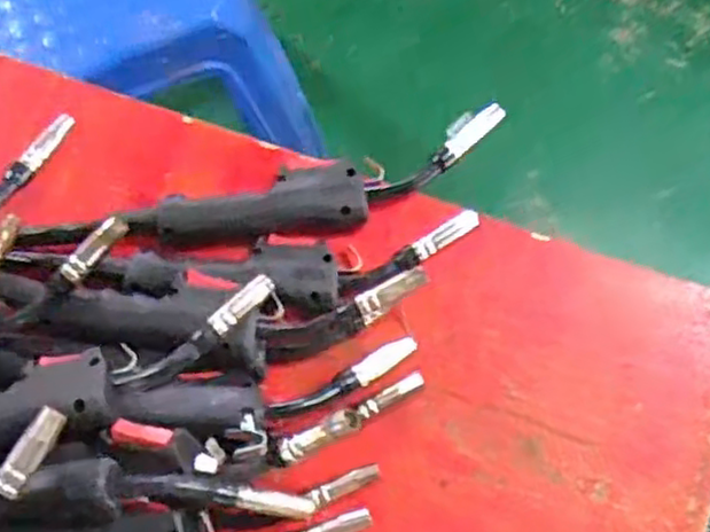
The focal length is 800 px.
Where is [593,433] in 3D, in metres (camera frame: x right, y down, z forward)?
(0.169, 0.119, 0.568)

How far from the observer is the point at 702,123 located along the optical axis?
137.8 cm

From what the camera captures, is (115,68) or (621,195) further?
(621,195)

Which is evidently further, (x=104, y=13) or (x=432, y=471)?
(x=104, y=13)

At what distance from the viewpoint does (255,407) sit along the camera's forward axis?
52.9 cm

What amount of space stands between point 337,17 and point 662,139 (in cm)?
62.8

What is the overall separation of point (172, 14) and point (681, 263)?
39.50 inches

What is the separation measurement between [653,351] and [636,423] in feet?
0.176

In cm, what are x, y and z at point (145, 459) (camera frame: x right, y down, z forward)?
(-13.1, 12.1, 49.8)

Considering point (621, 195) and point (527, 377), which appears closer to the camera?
point (527, 377)

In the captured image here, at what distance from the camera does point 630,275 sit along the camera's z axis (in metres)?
0.589

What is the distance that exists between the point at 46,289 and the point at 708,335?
470mm

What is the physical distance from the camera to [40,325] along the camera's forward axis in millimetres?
556

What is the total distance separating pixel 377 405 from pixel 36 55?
24.18 inches

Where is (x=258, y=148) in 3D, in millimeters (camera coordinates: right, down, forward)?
(-74, -90, 613)

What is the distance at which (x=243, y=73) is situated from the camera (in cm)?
100.5

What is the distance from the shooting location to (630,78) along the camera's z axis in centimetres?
145.4

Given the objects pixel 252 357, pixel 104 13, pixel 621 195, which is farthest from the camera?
pixel 621 195

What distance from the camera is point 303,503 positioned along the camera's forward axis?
0.514m

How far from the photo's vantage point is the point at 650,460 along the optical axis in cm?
56.3

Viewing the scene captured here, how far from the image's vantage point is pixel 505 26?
1491 millimetres

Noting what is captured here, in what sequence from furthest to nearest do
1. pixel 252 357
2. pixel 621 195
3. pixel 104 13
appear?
pixel 621 195, pixel 104 13, pixel 252 357

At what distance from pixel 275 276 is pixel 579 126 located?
107.7 cm
